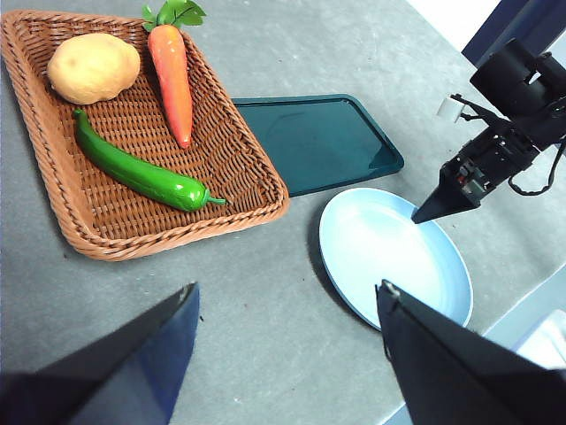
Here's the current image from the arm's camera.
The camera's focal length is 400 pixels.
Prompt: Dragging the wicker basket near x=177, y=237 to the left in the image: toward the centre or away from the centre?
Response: away from the centre

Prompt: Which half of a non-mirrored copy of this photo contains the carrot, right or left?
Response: left

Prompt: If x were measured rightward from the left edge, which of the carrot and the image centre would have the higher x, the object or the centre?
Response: the centre

